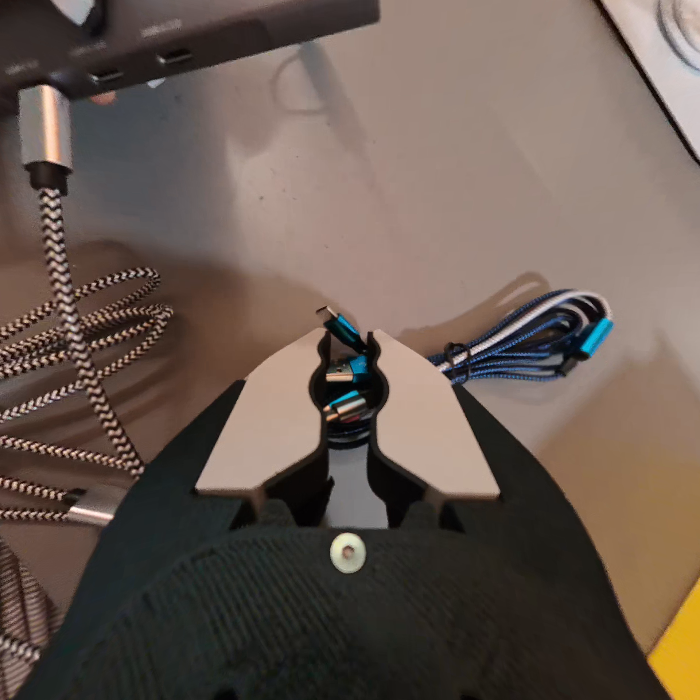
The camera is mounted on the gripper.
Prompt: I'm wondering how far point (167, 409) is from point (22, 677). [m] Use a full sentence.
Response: The 3D distance between point (22, 677) and point (167, 409) comes to 0.17 meters.

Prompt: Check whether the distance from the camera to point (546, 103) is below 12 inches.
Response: yes

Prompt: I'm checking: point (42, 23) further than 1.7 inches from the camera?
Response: yes

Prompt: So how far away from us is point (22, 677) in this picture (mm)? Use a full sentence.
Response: In camera coordinates, point (22, 677) has a depth of 153 millimeters.

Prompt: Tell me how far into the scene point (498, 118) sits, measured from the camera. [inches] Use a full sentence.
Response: Relative to the camera, point (498, 118) sits at a depth of 8 inches.

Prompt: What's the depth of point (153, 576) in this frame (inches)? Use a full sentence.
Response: The depth of point (153, 576) is 2 inches.

